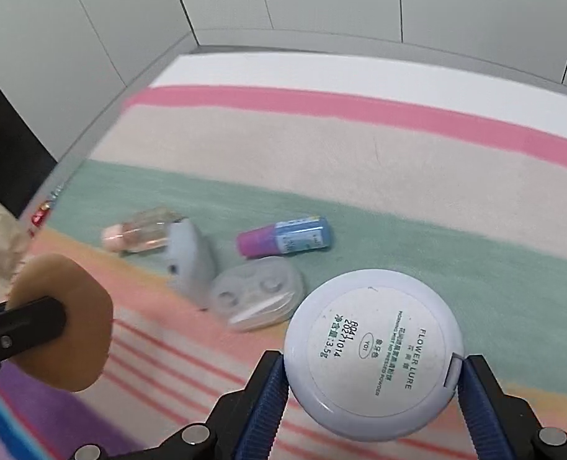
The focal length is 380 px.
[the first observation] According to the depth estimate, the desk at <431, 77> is 0.30 metres from the camera.
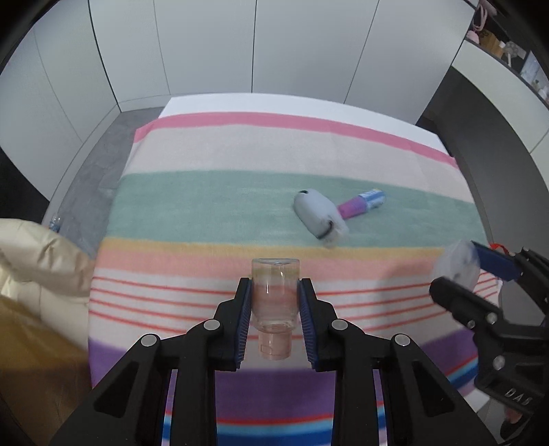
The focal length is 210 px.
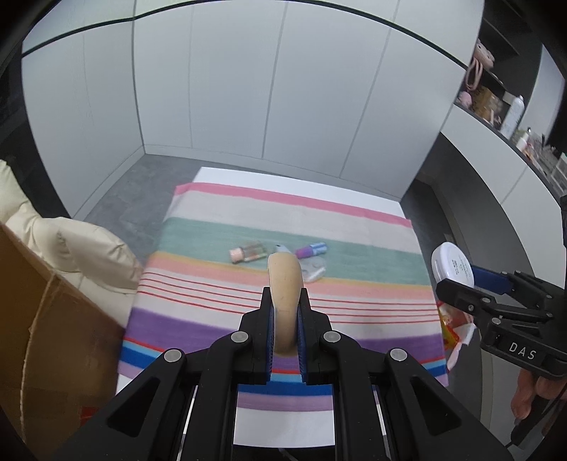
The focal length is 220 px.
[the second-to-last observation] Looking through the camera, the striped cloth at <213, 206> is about 0.20 metres away.
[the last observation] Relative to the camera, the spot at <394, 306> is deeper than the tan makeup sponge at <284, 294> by 0.24 metres.
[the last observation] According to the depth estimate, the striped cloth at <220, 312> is 0.30 metres from the camera.
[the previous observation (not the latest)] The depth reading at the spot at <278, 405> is 0.13 metres.
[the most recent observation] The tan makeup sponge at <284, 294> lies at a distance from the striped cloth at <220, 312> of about 0.23 metres.
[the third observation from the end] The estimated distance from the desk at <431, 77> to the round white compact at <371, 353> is 0.28 metres.
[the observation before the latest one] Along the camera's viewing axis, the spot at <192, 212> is 0.19 metres out.
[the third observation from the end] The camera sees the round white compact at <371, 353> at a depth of 0.11 metres.
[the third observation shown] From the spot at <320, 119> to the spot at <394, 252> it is 0.83 metres.
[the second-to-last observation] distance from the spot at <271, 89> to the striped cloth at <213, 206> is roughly 0.95 metres
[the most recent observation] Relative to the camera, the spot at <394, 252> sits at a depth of 0.43 metres.
